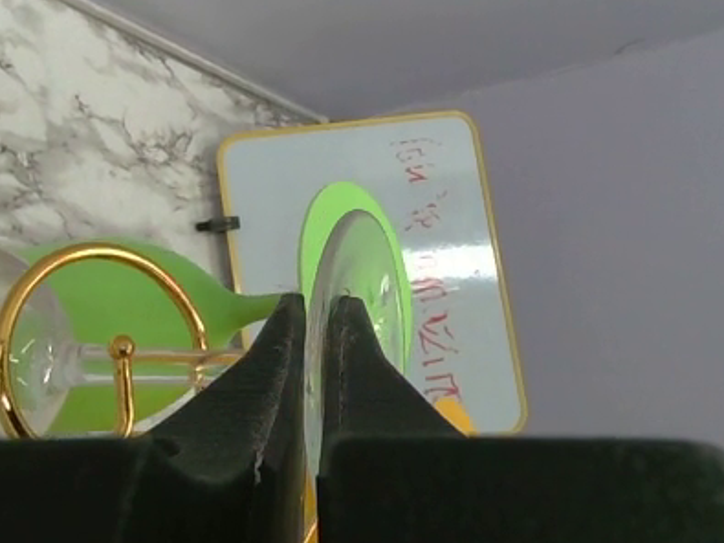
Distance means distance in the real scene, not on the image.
distance point (592, 33) to point (603, 347):
14.4 inches
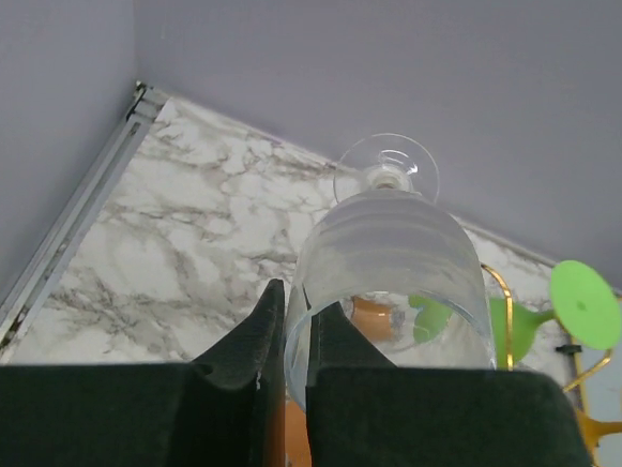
distance point (588, 361) to point (574, 118):
17.0 inches
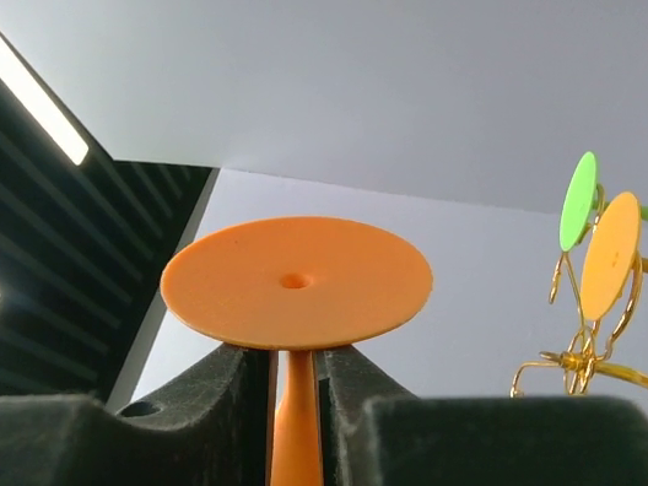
distance point (465, 284) to point (349, 372):
32.6 inches
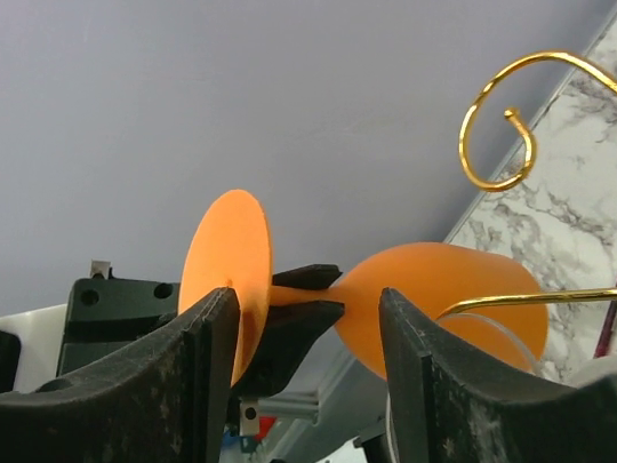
distance point (185, 89) to point (152, 160):
3.6 inches
